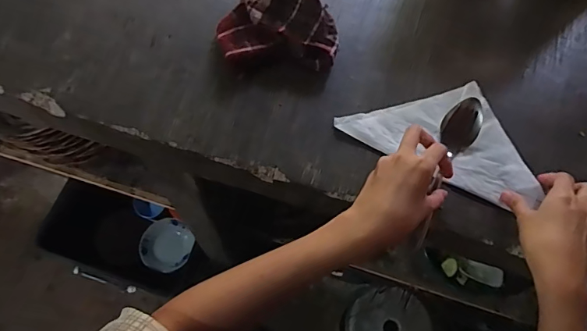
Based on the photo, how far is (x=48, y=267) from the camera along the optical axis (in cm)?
136.6

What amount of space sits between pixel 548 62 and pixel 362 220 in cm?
34.5

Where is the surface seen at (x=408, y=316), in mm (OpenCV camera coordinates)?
(304, 401, 1153)

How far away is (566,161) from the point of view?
489mm

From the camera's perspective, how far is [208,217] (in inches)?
33.43

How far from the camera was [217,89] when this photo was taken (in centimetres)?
49.5

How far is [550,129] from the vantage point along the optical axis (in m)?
0.504

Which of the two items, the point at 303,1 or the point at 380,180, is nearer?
the point at 380,180

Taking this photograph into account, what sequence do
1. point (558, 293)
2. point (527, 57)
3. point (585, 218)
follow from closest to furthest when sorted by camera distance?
1. point (558, 293)
2. point (585, 218)
3. point (527, 57)

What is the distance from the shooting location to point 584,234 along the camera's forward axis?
379 millimetres

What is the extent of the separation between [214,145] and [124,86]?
13.2cm

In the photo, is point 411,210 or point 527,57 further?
point 527,57

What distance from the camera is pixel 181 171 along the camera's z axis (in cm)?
54.9

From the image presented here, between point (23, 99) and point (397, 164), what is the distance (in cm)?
41.9

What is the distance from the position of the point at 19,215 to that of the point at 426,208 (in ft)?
4.988

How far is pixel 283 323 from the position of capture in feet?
4.385

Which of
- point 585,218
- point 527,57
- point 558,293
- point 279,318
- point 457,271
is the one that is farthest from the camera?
point 279,318

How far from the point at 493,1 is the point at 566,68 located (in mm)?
123

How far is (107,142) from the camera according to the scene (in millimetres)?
517

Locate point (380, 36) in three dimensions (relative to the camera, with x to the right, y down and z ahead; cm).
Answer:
(10.7, -15.9, 53.9)

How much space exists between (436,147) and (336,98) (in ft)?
0.431

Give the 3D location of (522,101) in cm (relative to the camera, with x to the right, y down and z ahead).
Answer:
(26.8, -7.4, 51.2)

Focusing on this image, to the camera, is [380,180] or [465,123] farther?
[465,123]
